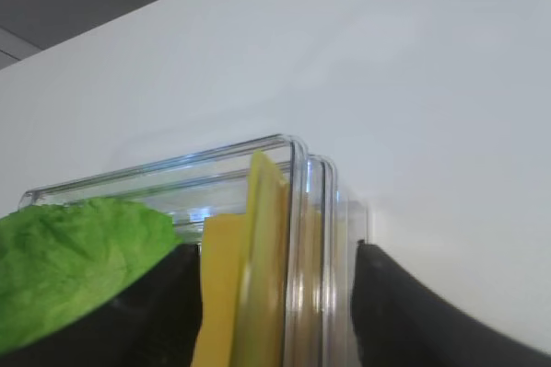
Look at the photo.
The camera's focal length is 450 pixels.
(1) Exercise: find the lateral displacement from the fingertips to the cheese at <262, 281>. Reply in plain English.
Solution: Compared with the fingertips, the cheese at <262, 281> sits off to the side by 0.4 cm to the left.
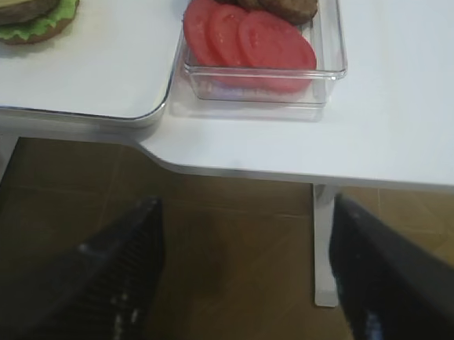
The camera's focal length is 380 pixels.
(2) Exercise: find the lateral displacement from the fingertips to the hamburger at <34, 7>. Reply in plain English.
Solution: Compared with the fingertips, the hamburger at <34, 7> sits off to the side by 19.0 cm to the left.
